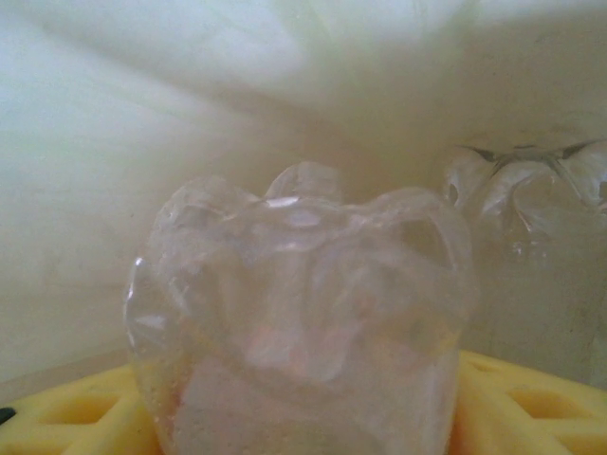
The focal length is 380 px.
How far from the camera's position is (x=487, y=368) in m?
0.077

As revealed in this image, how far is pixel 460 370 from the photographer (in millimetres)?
77

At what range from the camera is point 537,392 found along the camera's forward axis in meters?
0.070

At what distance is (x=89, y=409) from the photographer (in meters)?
0.071

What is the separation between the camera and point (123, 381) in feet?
0.241

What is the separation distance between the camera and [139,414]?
0.065 meters

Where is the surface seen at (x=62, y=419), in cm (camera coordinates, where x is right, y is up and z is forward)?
(-4.3, -3.3, 6.6)

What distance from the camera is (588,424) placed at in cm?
5.8

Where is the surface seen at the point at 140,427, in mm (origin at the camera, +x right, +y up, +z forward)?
(-29, -35, 65)

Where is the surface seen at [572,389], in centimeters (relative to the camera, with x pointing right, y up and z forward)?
(4.9, -2.9, 6.8)

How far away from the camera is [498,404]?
0.064m

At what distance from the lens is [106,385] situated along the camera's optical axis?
2.85 inches
